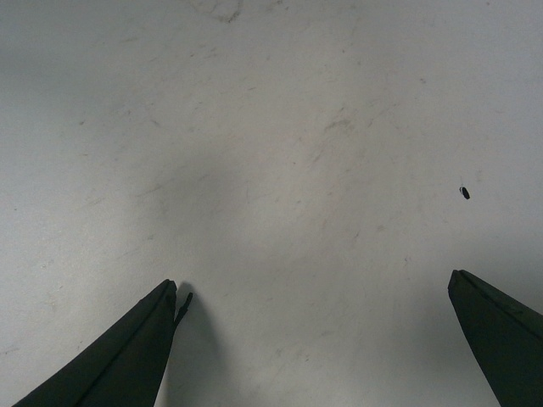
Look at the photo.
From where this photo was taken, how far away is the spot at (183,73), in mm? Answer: About 121 mm.
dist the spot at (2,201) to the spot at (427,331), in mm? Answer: ~142 mm
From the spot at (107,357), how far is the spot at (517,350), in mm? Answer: It comes to 89 mm.
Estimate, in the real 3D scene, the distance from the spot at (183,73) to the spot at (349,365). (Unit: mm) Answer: Looks like 114 mm.
